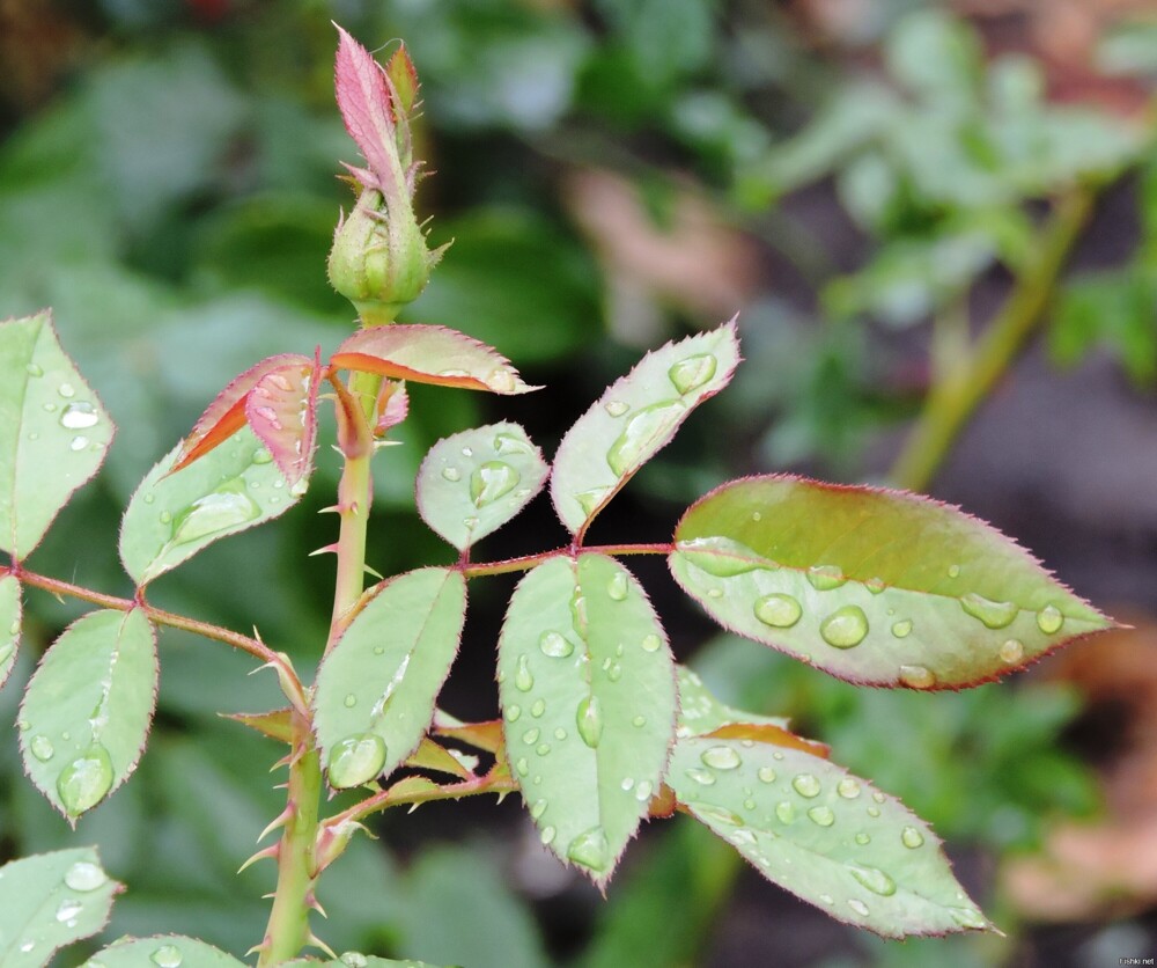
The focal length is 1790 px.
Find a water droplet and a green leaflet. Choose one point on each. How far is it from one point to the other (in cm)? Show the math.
Water droplet: pixel (215, 513), depth ≈ 21.1 cm
Green leaflet: pixel (871, 584), depth ≈ 19.0 cm
Difference in the image plane ≈ 7.4 cm
Depth difference = 21.1 - 19.0 = 2.1 cm
Straight-line distance = √(difference in the image plane² + depth difference²) = √(7.4² + 2.1²) = 7.7 cm
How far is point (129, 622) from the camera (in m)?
0.202
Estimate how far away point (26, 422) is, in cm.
21.3
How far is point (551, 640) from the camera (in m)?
0.188
